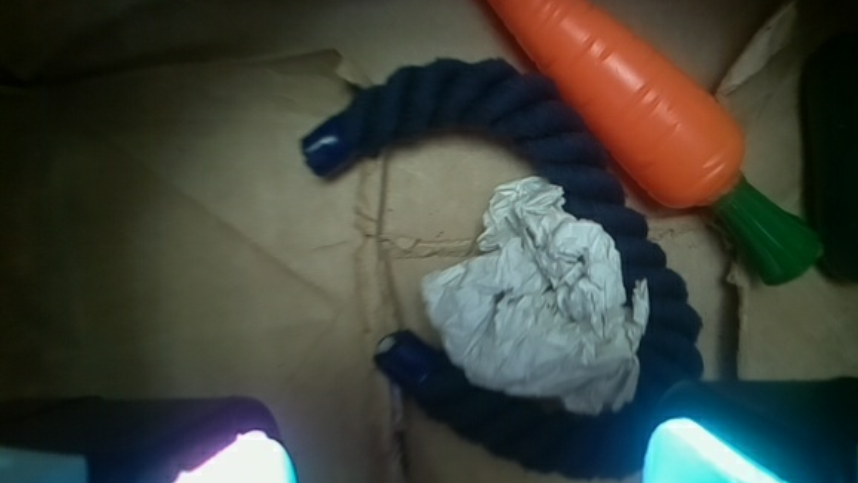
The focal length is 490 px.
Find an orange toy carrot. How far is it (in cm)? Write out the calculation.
Position in the image: (615, 78)
Edges: (595, 134), (669, 60)
Span in pixels = √((669 − 595)² + (134 − 60)²) = 105 px
Actual span ≈ 2.6 cm
Depth = focal length × actual span / span in pixels = 490 × 2.6 / 105 = 12.1 cm
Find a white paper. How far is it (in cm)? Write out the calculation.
Position in the image: (542, 293)
Edges: (477, 384), (613, 243)
Span in pixels = √((613 − 477)² + (384 − 243)²) = 196 px
Actual span ≈ 4.7 cm
Depth = focal length × actual span / span in pixels = 490 × 4.7 / 196 = 11.8 cm
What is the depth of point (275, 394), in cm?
14.1
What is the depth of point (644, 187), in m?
0.133
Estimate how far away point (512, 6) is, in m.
0.129
